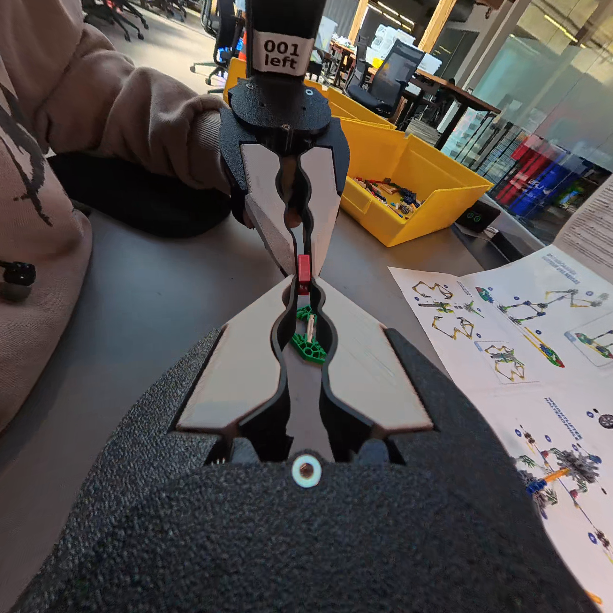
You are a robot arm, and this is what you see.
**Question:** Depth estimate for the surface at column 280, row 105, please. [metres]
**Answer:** 0.184 m or so.

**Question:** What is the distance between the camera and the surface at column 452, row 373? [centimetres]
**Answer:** It's 26.9 cm away.

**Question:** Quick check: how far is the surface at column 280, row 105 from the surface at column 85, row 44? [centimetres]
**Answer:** Close to 21.3 cm.

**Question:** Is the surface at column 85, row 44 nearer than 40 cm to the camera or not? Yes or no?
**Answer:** Yes

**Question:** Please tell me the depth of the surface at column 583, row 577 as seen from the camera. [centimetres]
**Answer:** Around 17.9 cm.

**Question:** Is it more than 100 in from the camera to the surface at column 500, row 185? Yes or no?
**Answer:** Yes

